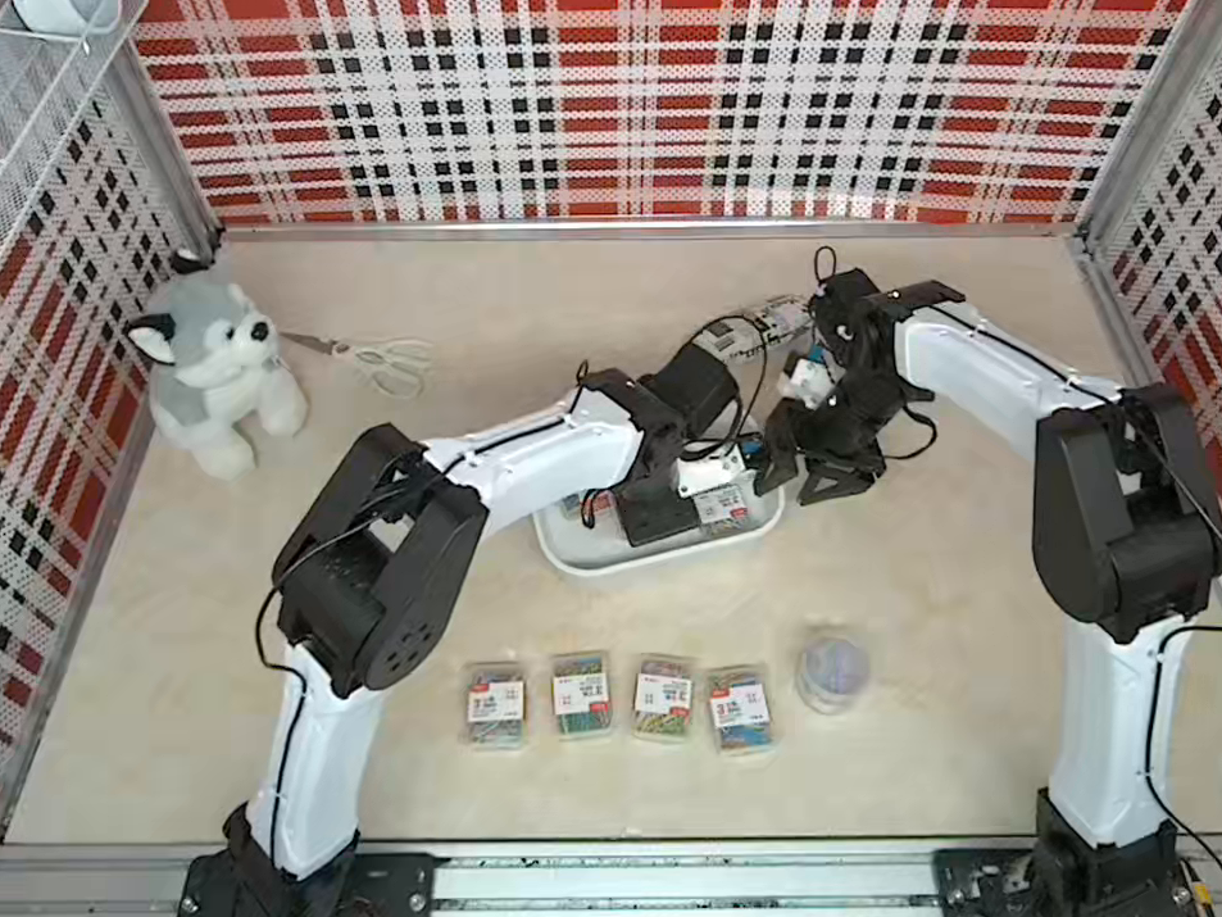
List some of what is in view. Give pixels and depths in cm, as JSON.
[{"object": "round clear paper clip box", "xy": [834, 664], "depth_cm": 84.6}, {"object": "aluminium base rail", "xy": [713, 899], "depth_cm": 76.1}, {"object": "grey white husky plush", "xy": [223, 387], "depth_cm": 93.6}]
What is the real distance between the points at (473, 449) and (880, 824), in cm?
50.9
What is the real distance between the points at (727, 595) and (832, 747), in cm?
16.2
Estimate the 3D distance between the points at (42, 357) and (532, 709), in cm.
59.3
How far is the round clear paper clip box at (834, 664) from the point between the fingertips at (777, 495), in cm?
16.7
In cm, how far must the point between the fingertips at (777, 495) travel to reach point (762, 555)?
6.5
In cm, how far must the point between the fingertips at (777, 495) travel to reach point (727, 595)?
10.9
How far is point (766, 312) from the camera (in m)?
1.111
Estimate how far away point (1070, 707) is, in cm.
63.0
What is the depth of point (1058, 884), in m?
0.665
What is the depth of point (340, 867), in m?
0.667
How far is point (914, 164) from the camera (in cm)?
122.8
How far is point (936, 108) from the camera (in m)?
1.161
